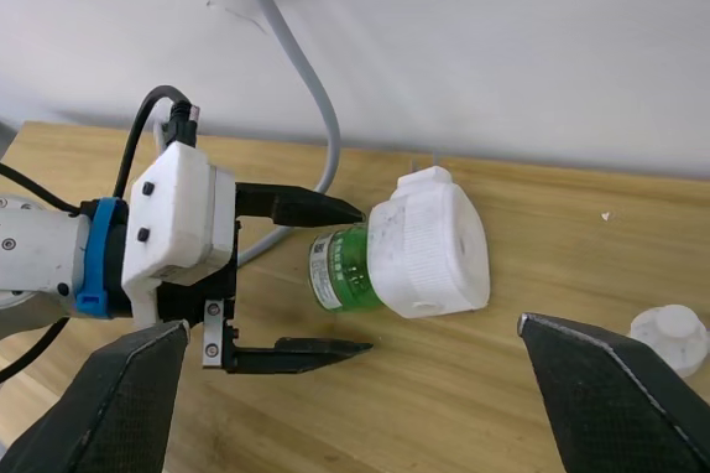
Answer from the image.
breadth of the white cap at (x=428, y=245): 6.2 cm
